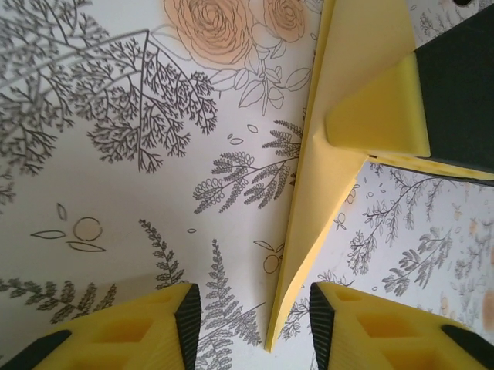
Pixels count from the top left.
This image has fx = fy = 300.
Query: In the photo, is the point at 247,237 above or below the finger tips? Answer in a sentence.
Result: The point at 247,237 appears above the finger tips in the photo.
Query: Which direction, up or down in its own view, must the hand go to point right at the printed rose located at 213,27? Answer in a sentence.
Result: Going by the hand-eye camera, the hand must shift toward the printed rose located at 213,27 up.
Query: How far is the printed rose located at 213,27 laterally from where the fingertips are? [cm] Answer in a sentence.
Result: The sideways correction needed to align the end effector with the printed rose located at 213,27 is 1.6 centimeters left.
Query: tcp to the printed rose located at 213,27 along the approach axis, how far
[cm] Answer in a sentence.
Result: Along the tool axis, the printed rose located at 213,27 sits beyond the tool tip by 6.3 centimeters.
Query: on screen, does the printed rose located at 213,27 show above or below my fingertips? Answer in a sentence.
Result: In the 2D image, the printed rose located at 213,27 is above the fingertips.
